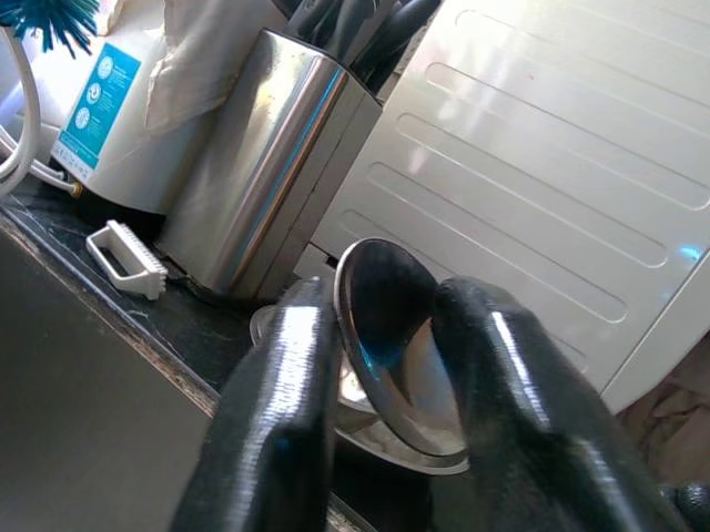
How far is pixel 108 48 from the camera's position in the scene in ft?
1.301

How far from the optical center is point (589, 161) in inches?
22.60

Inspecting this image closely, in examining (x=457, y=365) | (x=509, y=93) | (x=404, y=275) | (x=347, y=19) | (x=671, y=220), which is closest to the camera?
(x=457, y=365)

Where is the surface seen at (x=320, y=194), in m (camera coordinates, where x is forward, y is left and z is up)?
(0.423, 0.033, 0.066)

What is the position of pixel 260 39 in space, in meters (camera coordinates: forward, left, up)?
(0.393, 0.085, 0.201)

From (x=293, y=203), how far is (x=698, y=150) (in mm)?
505

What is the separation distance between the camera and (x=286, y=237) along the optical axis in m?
0.417

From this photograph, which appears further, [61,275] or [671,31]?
[671,31]

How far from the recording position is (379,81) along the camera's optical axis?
443 millimetres

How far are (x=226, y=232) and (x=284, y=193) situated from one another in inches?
2.42

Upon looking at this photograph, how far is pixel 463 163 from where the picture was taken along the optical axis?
0.625 m

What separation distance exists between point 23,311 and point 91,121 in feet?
0.592

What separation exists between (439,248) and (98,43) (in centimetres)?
46.1

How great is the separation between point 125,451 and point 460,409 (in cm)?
28.8

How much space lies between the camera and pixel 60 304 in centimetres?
31.1

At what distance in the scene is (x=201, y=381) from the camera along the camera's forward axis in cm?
28.5

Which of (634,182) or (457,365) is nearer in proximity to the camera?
(457,365)

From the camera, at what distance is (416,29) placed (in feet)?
1.341

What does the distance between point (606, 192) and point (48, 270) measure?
61.1 cm

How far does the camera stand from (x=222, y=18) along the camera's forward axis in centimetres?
37.9

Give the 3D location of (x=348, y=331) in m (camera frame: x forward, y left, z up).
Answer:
(0.093, 0.001, -0.014)

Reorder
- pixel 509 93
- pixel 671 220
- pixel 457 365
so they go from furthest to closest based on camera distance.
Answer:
pixel 509 93 → pixel 671 220 → pixel 457 365

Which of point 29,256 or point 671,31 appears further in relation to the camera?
point 671,31
